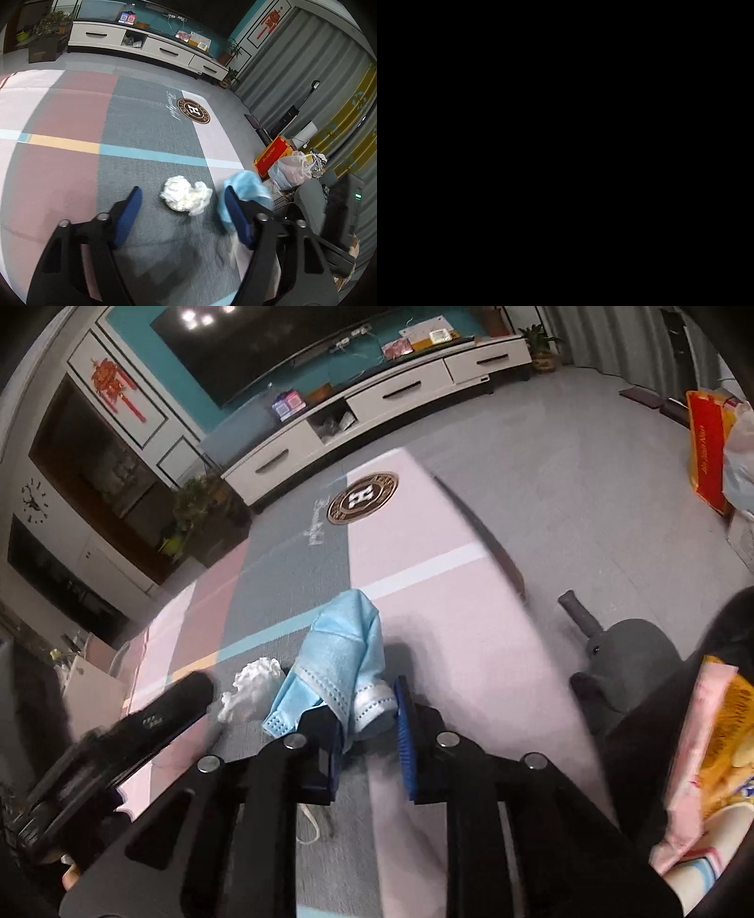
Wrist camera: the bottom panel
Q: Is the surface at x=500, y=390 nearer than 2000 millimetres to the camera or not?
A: yep
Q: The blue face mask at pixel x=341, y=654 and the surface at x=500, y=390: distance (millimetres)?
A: 1941
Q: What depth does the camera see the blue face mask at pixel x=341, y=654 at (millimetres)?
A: 112
